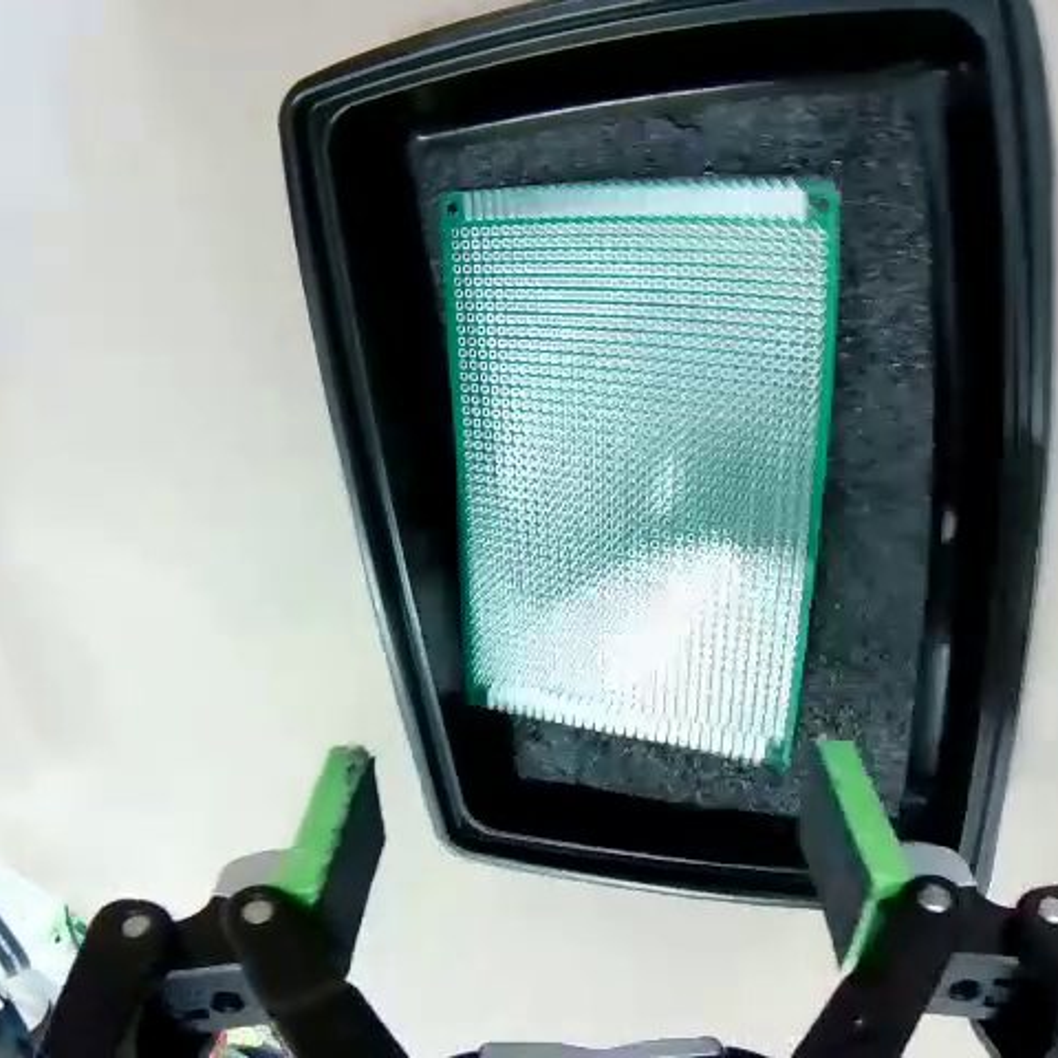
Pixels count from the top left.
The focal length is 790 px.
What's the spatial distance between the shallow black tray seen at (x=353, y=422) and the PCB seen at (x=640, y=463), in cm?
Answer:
6.1 centimeters
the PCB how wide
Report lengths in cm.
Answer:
7.9 centimeters
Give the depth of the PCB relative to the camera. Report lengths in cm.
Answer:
16.1 centimeters
